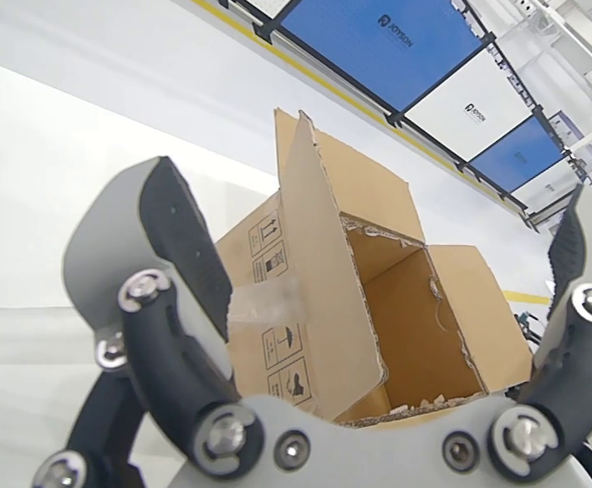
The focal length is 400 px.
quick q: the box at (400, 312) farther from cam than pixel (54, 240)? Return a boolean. true
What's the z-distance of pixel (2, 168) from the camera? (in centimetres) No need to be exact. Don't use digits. forty-four centimetres
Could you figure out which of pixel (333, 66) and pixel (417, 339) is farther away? pixel (333, 66)
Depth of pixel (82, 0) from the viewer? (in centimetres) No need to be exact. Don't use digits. one hundred fifty-eight centimetres
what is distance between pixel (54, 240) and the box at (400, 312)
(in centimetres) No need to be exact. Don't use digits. forty-six centimetres
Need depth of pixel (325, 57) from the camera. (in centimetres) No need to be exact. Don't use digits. two hundred seventy-four centimetres
